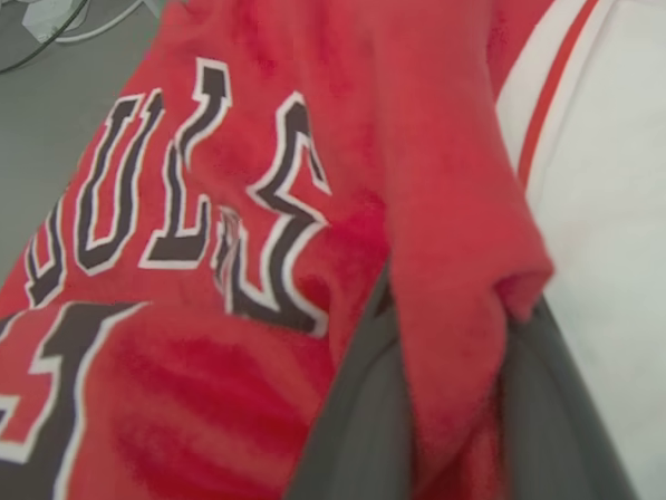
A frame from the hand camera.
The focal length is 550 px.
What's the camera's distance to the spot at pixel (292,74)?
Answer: In this image, the depth of the spot at pixel (292,74) is roughly 14.5 cm.
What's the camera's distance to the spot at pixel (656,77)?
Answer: In this image, the depth of the spot at pixel (656,77) is roughly 13.3 cm.
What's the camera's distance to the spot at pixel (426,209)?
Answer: In this image, the depth of the spot at pixel (426,209) is roughly 9.1 cm.
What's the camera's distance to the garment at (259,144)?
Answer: In this image, the depth of the garment at (259,144) is roughly 14.5 cm.
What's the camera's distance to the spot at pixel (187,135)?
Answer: In this image, the depth of the spot at pixel (187,135) is roughly 15.9 cm.
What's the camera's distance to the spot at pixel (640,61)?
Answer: In this image, the depth of the spot at pixel (640,61) is roughly 13.7 cm.
